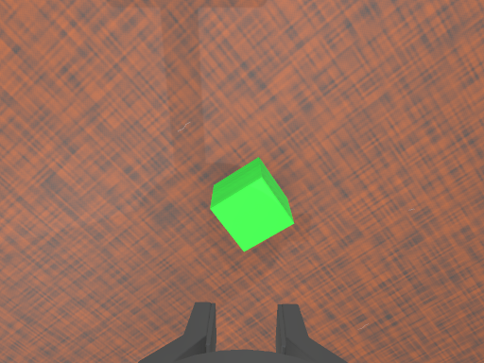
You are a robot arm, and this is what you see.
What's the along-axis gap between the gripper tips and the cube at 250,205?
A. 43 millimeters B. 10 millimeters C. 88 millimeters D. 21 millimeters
C.
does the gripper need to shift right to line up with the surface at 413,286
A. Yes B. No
A.
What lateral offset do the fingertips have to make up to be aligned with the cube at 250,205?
2 millimeters to the right
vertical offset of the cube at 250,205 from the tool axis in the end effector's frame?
14 millimeters up
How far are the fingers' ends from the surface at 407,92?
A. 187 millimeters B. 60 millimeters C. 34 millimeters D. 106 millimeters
A.
